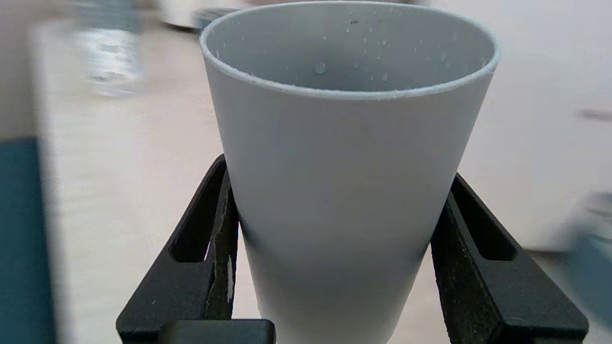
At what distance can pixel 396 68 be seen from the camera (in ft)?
0.403

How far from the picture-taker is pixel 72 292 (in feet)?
0.844

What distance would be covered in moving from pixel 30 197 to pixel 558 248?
969 mm

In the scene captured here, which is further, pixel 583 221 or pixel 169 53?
pixel 169 53

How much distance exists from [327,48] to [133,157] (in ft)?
1.157

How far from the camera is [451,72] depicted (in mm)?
106

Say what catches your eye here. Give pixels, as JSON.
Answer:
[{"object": "cup", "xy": [349, 180]}]

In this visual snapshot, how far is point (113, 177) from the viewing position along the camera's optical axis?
371mm

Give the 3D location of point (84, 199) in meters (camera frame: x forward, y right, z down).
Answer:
(0.340, -0.227, 0.028)

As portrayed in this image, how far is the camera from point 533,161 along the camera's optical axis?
257 mm

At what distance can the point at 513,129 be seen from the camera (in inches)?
9.82

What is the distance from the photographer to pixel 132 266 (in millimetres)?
280

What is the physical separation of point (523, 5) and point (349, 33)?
0.157 m

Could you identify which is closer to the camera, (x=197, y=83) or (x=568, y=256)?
(x=568, y=256)

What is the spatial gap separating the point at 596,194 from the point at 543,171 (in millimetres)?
55

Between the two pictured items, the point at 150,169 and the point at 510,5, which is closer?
the point at 510,5

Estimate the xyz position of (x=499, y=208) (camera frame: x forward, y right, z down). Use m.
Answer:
(0.286, 0.160, 0.030)

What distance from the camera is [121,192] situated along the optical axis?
0.353m
